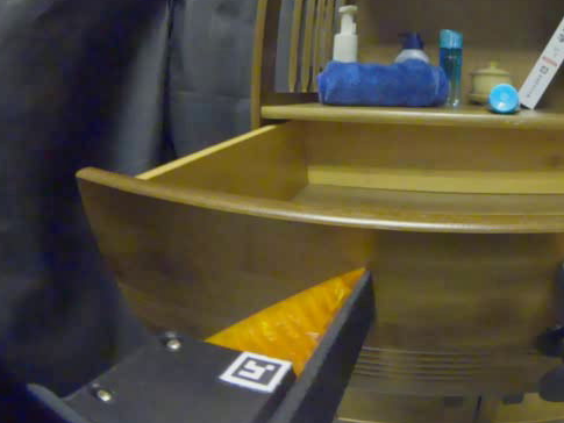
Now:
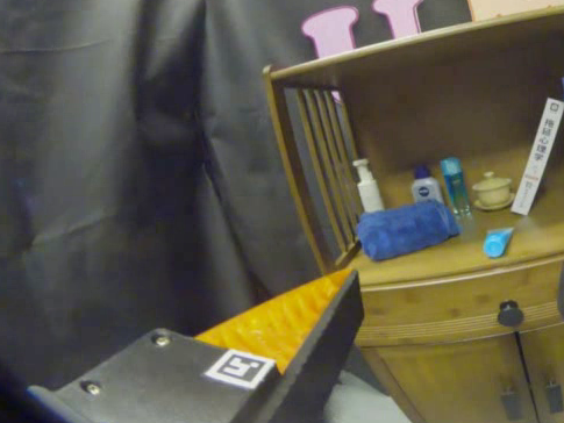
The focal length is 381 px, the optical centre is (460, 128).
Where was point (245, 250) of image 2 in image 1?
[171, 106]
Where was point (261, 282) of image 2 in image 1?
[173, 152]
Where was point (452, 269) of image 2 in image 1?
[433, 116]
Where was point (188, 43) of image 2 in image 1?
out of view
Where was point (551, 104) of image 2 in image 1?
out of view
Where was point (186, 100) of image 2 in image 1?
out of view
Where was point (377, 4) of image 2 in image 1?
out of view
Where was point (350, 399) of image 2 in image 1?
hidden
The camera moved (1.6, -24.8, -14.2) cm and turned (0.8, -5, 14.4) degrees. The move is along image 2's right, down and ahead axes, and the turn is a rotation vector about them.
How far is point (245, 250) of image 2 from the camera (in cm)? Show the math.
In image 1: (171, 106)
Lens distortion: too large to triangulate
Estimated depth: about 78.2 cm
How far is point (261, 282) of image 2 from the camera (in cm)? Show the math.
In image 1: (173, 152)
Lens distortion: too large to triangulate
Estimated depth: about 78.8 cm
